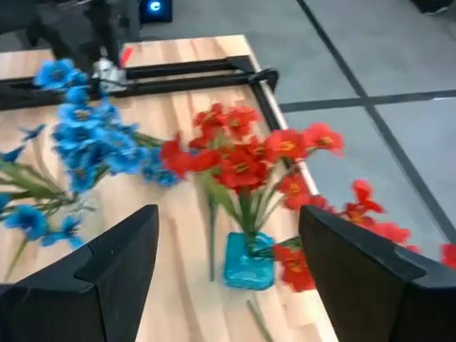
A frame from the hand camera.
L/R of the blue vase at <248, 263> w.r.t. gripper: right
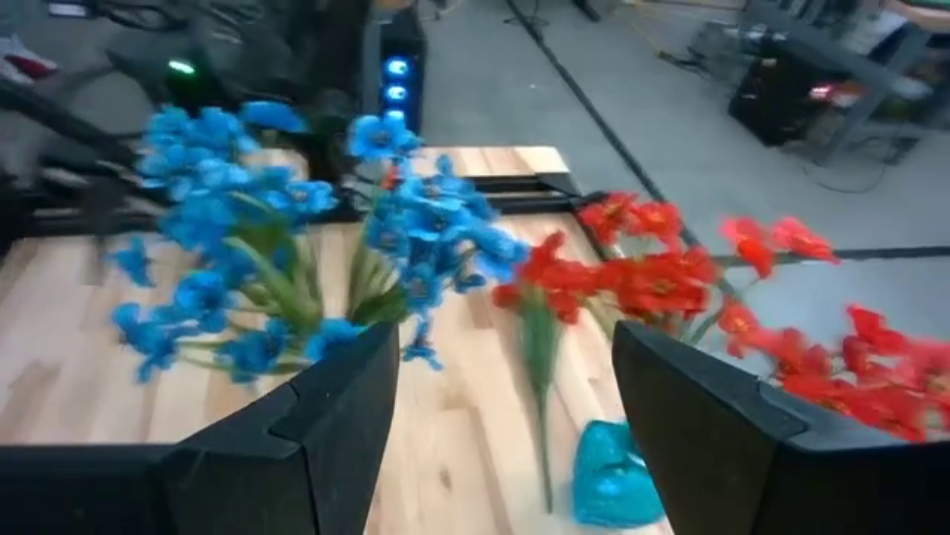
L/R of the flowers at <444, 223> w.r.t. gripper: left
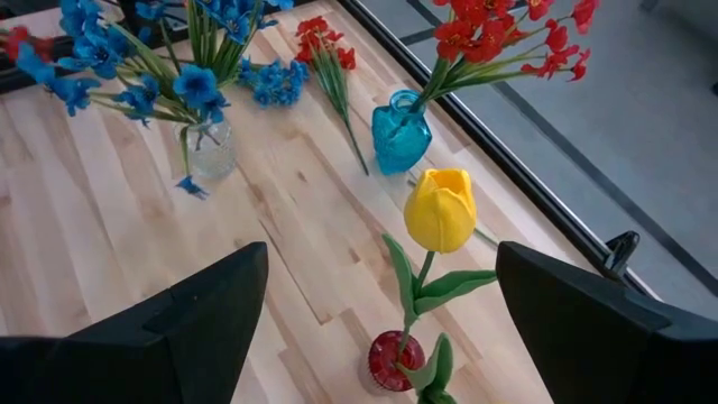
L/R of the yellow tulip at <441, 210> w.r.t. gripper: right
